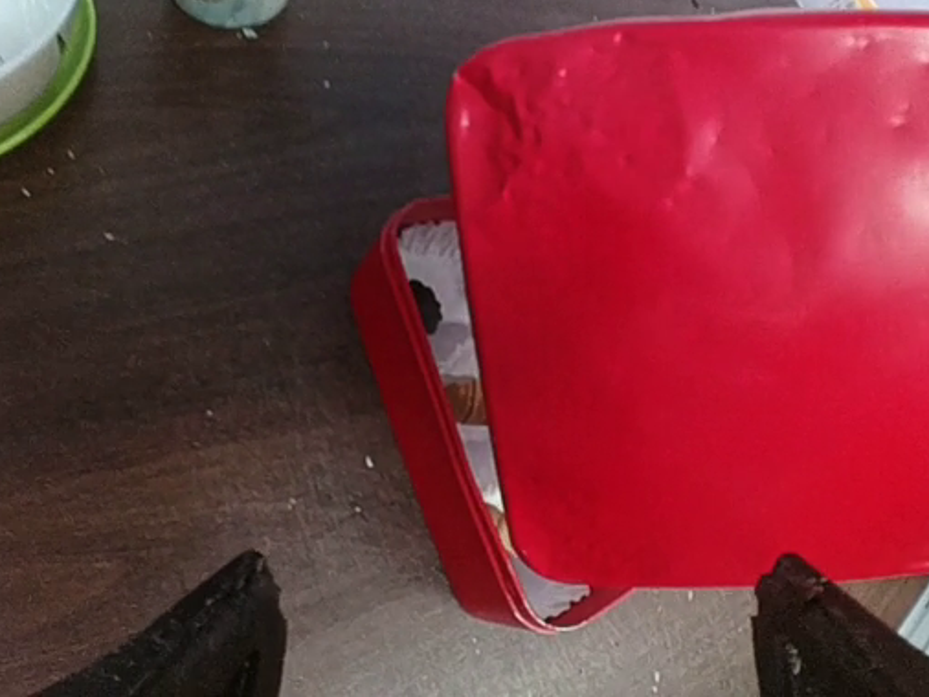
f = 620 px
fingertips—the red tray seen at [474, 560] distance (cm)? 14.3
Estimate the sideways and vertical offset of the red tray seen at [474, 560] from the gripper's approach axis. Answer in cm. left: 1.7 / down: 10.6
